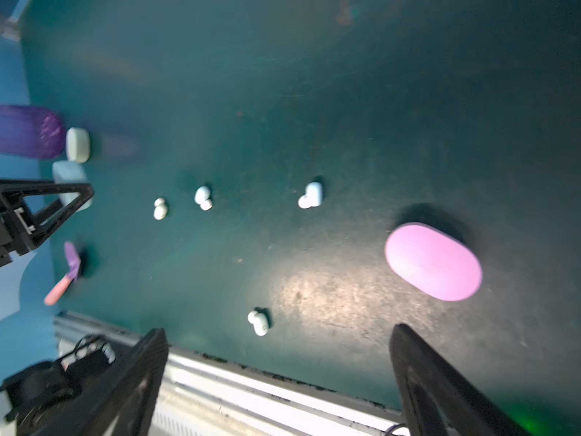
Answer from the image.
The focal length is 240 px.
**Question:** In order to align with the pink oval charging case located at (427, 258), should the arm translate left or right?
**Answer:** I'd say right.

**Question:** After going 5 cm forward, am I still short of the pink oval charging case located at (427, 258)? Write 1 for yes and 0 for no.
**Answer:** 1

